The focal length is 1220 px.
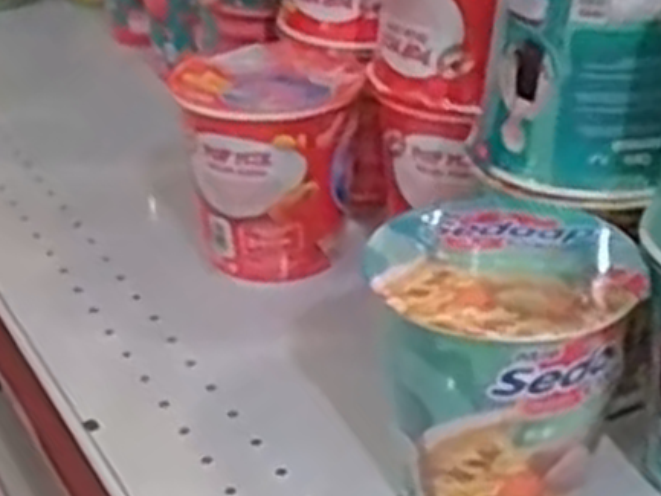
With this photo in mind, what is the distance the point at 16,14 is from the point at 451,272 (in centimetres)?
70.0

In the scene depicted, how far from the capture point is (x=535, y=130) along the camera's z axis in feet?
1.691

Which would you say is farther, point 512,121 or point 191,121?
point 191,121

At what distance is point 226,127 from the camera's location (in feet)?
2.008

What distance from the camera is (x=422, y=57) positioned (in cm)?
59.6

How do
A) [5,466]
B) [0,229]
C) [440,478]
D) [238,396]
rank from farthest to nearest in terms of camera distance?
[5,466] → [0,229] → [238,396] → [440,478]

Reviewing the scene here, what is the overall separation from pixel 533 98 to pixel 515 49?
2.2cm

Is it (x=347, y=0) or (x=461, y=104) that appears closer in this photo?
(x=461, y=104)

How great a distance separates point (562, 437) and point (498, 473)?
2.8 centimetres

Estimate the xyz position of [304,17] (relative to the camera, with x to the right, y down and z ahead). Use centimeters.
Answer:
(-1.5, -13.1, 69.6)

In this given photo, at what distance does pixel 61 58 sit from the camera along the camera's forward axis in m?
1.053

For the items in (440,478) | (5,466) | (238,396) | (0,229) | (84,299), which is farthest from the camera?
(5,466)

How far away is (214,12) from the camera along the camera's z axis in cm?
79.3

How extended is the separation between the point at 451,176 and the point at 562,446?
194 mm

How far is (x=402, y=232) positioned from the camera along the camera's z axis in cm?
47.9

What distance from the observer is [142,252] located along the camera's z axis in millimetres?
687

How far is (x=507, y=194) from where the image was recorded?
531 mm

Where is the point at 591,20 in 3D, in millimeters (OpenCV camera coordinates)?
(104, -91, 489)

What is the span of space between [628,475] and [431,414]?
11.2 cm

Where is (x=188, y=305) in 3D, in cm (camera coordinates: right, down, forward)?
(-7.7, 3.1, 65.5)

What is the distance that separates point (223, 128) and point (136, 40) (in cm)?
39.5

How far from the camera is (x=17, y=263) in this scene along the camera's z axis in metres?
0.742

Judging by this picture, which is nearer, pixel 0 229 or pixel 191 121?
pixel 191 121
